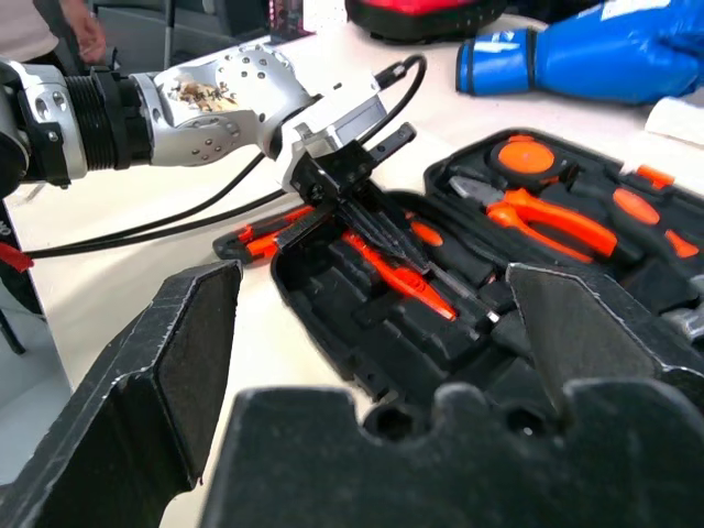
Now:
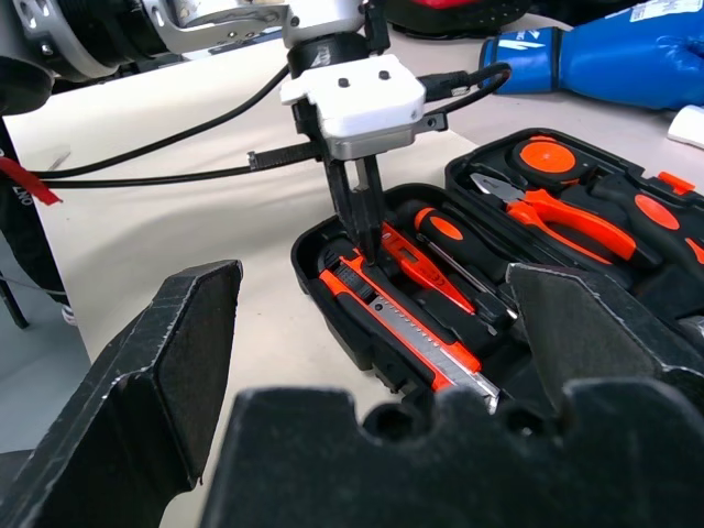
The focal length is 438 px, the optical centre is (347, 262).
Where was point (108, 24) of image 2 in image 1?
moved
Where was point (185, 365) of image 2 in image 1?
on the gripper
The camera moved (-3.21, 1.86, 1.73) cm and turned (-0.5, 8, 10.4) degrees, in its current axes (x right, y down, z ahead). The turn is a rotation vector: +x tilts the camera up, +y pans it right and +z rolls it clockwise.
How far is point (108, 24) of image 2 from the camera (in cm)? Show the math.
Match in image 1: it moved, so can't triangulate
Depth: about 22.8 cm
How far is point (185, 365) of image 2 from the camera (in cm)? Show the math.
Match in image 1: it moves with the camera, so can't triangulate
Depth: about 6.6 cm
